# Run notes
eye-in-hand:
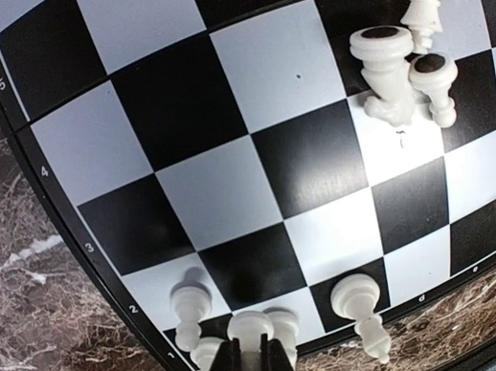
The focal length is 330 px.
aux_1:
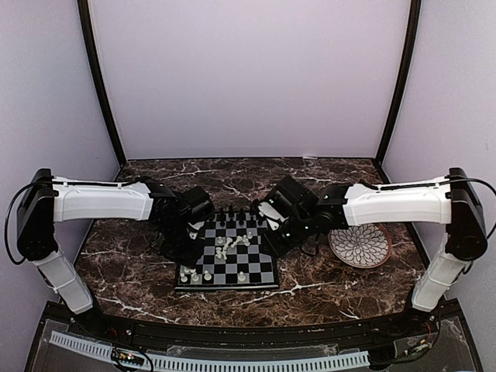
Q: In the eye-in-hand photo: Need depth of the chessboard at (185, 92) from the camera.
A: 9.0 cm
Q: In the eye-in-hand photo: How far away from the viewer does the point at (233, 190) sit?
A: 10.3 cm
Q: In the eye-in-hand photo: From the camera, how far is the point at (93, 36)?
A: 8.1 cm
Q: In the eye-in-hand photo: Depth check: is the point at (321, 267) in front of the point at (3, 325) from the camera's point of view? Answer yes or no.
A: Yes
